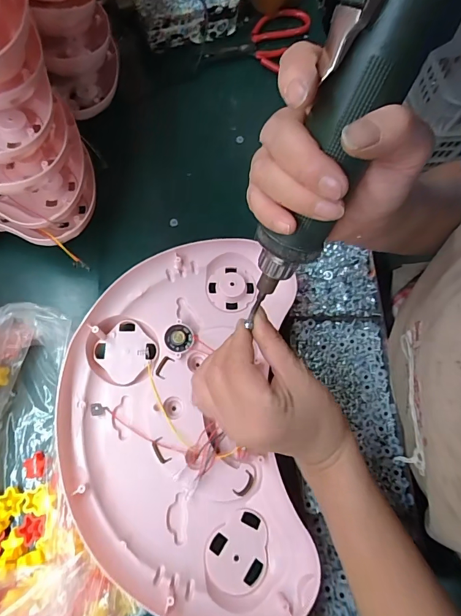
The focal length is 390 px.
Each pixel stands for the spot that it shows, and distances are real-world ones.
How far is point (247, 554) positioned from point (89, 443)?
0.565ft

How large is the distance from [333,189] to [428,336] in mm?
142

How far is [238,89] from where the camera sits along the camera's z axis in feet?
1.804

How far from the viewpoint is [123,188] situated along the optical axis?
0.563m

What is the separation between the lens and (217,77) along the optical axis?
1.826 ft

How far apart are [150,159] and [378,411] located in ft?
1.470

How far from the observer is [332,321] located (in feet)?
1.384

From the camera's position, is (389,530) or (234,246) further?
(234,246)

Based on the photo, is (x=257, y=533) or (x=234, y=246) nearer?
(x=257, y=533)

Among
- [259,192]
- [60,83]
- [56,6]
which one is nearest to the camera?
[259,192]

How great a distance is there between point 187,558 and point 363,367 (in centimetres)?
24.5

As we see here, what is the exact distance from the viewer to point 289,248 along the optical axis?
0.771 ft

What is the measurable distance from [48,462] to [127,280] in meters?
0.201

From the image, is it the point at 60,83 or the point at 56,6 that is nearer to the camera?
the point at 56,6

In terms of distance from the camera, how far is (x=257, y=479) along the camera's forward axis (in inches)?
14.48

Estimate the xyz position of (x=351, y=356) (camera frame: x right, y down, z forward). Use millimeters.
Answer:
(121, 49, 416)

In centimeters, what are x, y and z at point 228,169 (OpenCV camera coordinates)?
(-0.5, -19.1, 52.3)

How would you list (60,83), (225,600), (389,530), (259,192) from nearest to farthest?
(259,192) < (389,530) < (225,600) < (60,83)

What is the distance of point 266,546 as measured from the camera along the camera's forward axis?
1.179 ft

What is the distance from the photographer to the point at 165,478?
0.368 meters

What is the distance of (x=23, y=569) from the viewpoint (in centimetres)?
34.0

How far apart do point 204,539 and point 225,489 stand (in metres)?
0.044

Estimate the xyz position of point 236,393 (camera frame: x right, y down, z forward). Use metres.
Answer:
(0.002, 0.058, 0.268)
